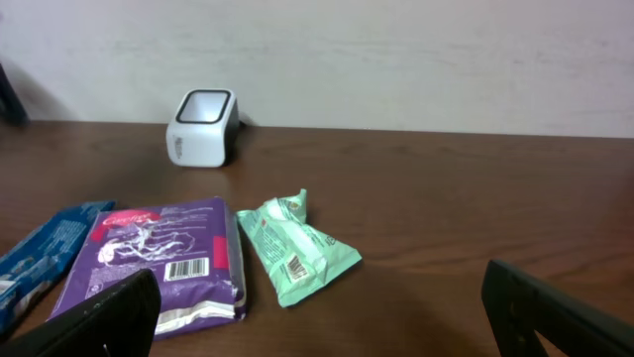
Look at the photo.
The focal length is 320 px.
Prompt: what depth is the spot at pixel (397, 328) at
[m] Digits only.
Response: 0.260

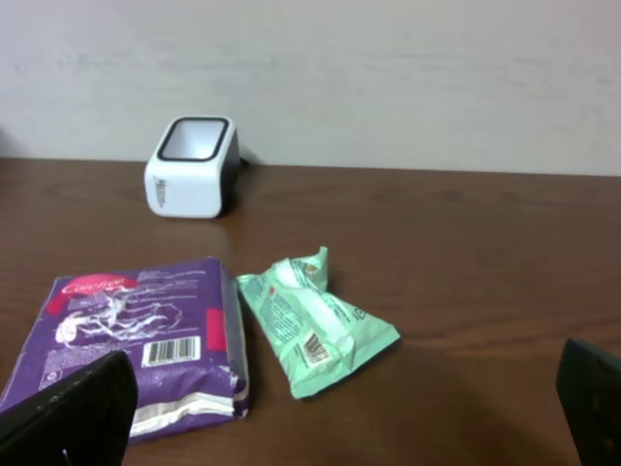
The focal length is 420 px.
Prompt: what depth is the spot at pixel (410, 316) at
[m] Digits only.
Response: 0.342

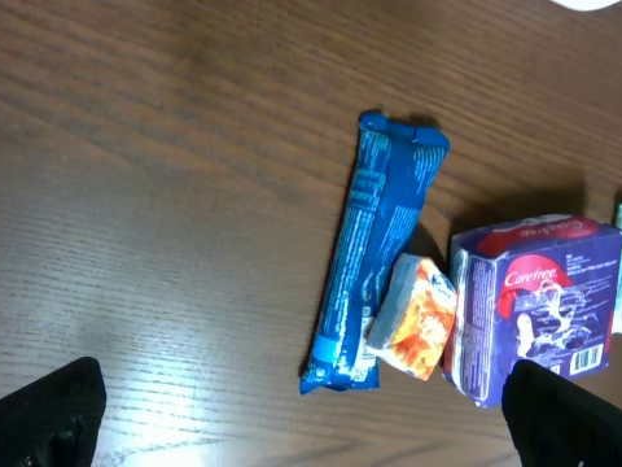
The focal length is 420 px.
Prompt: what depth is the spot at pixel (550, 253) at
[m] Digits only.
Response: 0.285

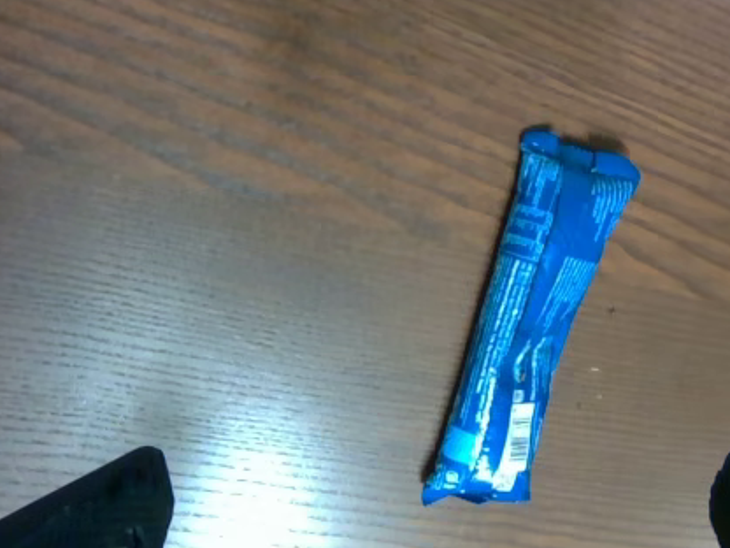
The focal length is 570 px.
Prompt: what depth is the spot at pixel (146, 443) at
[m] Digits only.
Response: 0.283

